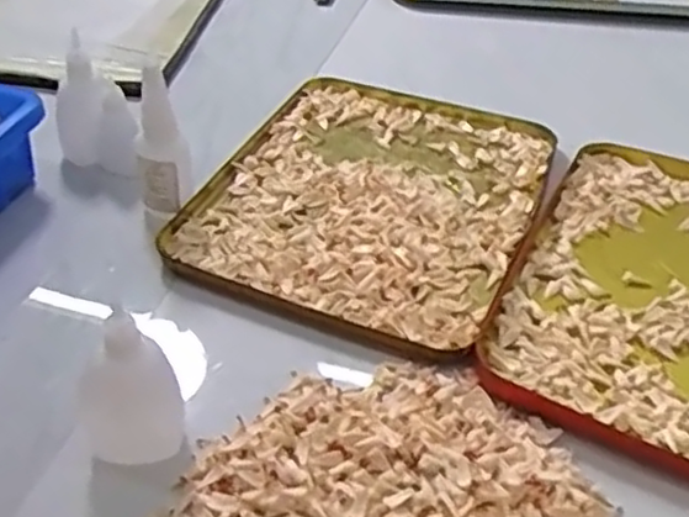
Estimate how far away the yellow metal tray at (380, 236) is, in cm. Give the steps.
Opposite edges: (167, 223), (481, 326)
Physical size ~ 22.1 cm
Apparent size = sqrt((481 - 167)**2 + (326 - 223)**2) = 330 px
Focal length ~ 830 px
Distance from the camera = focal length * physical size / apparent size = 830 * 22.1 / 330 = 55.6 cm
